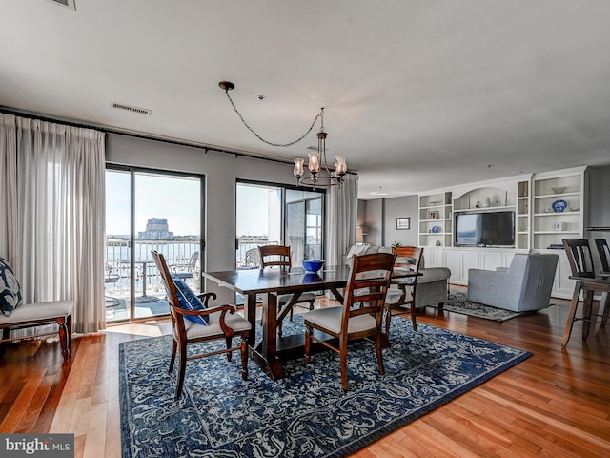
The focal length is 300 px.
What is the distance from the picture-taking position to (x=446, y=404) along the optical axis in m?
2.09

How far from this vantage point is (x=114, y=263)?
4.05m

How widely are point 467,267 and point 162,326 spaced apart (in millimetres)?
6866

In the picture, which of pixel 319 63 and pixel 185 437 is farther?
pixel 319 63

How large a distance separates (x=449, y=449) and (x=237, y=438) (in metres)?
1.17

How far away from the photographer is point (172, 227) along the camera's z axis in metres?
4.38

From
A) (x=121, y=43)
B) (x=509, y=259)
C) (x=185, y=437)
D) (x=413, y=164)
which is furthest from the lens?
(x=509, y=259)

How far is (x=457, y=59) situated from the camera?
2.23 metres

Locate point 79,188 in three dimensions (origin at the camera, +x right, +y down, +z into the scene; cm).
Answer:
(-263, -47, 352)

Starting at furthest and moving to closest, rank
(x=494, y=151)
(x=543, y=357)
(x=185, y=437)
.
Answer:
(x=494, y=151)
(x=543, y=357)
(x=185, y=437)

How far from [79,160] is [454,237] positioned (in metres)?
7.88

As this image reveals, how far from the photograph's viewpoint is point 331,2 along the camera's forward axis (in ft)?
5.58

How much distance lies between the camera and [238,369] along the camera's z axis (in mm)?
2586

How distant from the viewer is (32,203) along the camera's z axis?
10.8 feet

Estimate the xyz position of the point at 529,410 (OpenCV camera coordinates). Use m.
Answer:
(1.49, 1.21, 2.00)

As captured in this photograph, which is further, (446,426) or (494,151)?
(494,151)

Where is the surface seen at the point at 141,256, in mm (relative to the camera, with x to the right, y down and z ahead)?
(-2271, 377, 4195)

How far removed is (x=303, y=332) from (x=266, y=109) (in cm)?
250

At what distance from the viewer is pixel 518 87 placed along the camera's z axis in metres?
2.63

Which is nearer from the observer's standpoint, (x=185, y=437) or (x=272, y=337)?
(x=185, y=437)

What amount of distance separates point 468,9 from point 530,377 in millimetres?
2746

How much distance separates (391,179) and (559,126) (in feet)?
11.8

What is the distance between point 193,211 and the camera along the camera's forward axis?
4.54 metres
